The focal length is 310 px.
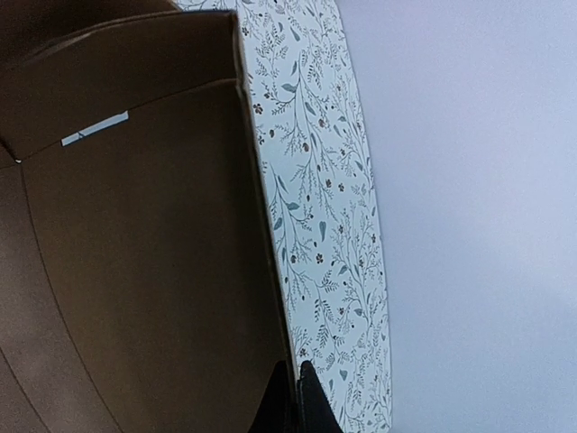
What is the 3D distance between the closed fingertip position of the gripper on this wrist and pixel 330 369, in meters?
0.416

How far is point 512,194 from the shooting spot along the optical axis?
1.513ft

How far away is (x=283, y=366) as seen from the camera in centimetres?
8.6

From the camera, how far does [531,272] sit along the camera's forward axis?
1.441 ft

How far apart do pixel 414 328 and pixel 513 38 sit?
2.090 feet

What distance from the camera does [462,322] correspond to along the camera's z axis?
1.732 ft

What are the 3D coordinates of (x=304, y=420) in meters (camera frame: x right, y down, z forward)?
(0.003, 0.048, 0.061)

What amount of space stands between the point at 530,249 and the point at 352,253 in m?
0.344

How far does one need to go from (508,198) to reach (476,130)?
0.141 meters

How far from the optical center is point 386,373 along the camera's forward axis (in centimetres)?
60.9

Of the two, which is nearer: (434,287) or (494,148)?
(494,148)

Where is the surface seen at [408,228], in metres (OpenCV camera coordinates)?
(0.245, 0.029, 0.602)

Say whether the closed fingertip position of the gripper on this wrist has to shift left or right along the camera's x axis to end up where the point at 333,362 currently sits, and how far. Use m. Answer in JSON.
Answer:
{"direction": "right", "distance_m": 0.069}

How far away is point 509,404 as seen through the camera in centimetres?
44.5

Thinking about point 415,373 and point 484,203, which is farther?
point 415,373

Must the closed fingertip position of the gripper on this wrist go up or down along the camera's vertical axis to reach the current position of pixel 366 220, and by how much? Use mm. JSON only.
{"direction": "up", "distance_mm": 41}

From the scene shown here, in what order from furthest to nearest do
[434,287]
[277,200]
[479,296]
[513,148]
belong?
[434,287]
[479,296]
[513,148]
[277,200]

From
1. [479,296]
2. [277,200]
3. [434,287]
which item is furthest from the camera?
[434,287]

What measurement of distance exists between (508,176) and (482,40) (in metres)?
0.277

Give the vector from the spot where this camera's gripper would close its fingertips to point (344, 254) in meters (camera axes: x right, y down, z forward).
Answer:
(0.093, 0.016, 0.425)

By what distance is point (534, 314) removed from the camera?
1.418 feet

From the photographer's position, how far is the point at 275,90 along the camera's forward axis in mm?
431

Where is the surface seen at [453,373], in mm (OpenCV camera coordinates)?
(350, 340, 536)

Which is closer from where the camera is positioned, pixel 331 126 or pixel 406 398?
pixel 331 126

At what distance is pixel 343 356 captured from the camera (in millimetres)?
486

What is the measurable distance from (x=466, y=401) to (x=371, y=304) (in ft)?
1.085

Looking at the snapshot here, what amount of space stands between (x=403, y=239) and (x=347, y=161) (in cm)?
20.4
